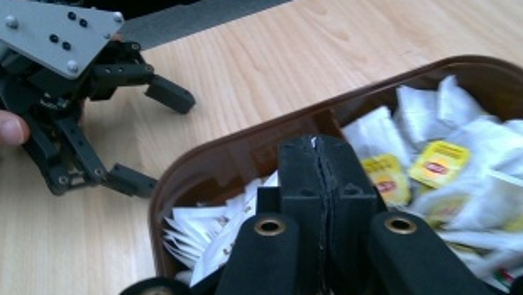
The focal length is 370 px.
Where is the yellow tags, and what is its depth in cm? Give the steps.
Pixel: (440, 163)
Endpoints: (423, 185), (454, 144)
Span in the image = √((454 - 423)² + (185 - 144)²) = 51 px
Real span ≈ 3.2 cm
Distance from the camera = focal length × real span / span in the image = 370 × 3.2 / 51 = 23.2 cm
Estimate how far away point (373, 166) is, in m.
0.236
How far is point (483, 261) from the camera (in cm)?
18.4
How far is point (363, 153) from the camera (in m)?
0.244
